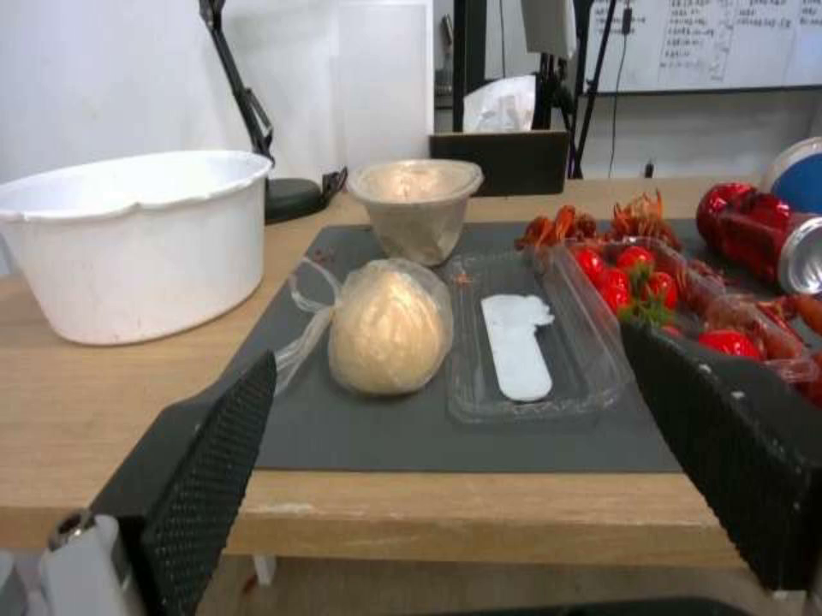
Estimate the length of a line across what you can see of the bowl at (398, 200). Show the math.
True size ≈ 12.2 cm
Opposite edges: (348, 187), (464, 218)
Apparent size = √((464 − 348)² + (218 − 187)²) = 120 px
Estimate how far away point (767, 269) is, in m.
0.38
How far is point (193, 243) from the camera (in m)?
0.34
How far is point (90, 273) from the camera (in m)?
0.32
